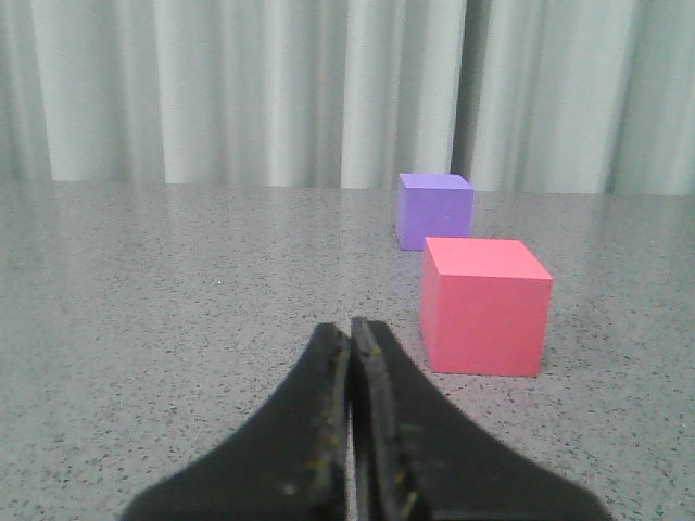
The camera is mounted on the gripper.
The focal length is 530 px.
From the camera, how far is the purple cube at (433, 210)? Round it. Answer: approximately 48cm
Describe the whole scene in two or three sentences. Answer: Two plain, solid-coloured blocks sit on a speckled grey surface, the pinkish-red one nearer the camera and the purple one behind it. Pale vertical folds or panels, like a curtain, form the background. The dark fingers of a gripper reach in from the bottom of the view.
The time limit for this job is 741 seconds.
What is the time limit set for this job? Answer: The time limit is 741 seconds.
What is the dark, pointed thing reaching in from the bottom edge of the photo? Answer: The gripper's fingers
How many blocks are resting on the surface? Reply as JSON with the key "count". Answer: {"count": 2}
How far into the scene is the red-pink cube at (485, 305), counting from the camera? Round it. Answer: approximately 29cm
